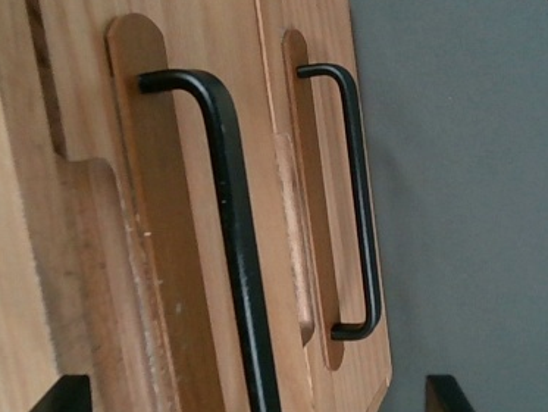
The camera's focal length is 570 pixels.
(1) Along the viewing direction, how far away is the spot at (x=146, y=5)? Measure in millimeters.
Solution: 207 millimetres
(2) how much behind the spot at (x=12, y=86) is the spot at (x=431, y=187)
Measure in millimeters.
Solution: 296 millimetres
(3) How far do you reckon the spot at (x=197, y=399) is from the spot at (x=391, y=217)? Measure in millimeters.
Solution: 290 millimetres
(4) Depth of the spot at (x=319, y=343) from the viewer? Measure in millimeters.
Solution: 344 millimetres
